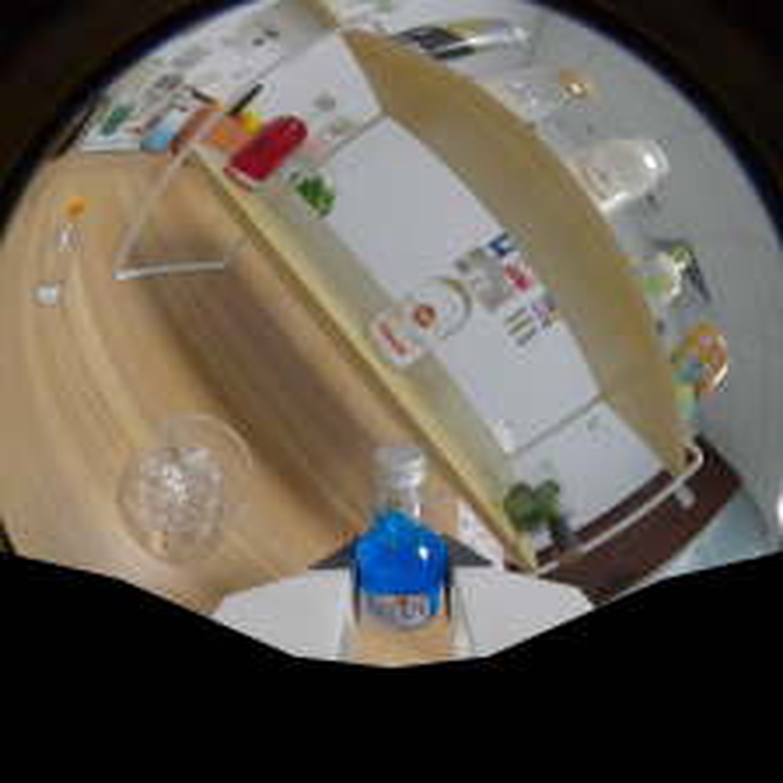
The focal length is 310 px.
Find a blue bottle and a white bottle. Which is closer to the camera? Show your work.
Blue bottle: pixel (400, 561), depth ≈ 9.3 cm
White bottle: pixel (435, 309), depth ≈ 17.6 cm
Comparison: 9.3 < 17.6
Answer: blue bottle
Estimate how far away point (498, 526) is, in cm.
20.6
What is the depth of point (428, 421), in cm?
20.2
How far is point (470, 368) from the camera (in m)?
2.034
